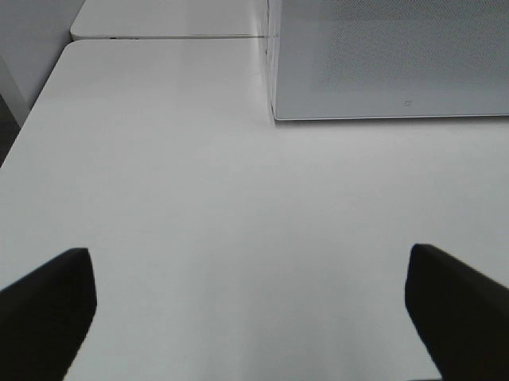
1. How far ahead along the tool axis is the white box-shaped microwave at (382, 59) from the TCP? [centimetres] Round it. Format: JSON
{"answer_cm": 37}
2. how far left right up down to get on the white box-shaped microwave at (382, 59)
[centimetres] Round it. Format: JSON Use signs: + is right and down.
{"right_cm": 15, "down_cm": -3}
